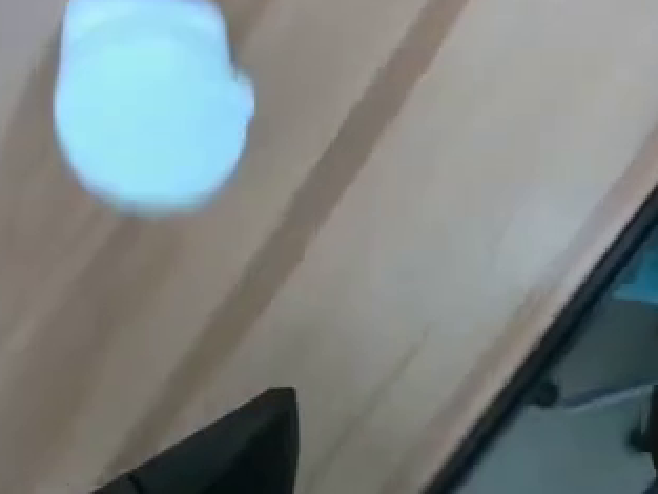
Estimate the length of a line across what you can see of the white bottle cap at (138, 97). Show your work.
True size ≈ 4.1 cm
Endpoints: (56, 88), (252, 110)
Size in the image = √((252 − 56)² + (110 − 88)²) = 197 px
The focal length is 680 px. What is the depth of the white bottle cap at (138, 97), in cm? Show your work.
Depth = focal length × true size ÷ size in the image = 680 × 4.1 ÷ 197 = 14.2 cm
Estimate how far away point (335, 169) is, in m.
0.26
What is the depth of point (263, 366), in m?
0.28
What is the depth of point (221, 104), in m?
0.15
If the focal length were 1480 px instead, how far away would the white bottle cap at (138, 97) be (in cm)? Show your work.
Depth = focal length × true size ÷ size in the image = 1480 × 4.1 ÷ 197 = 30.8 cm
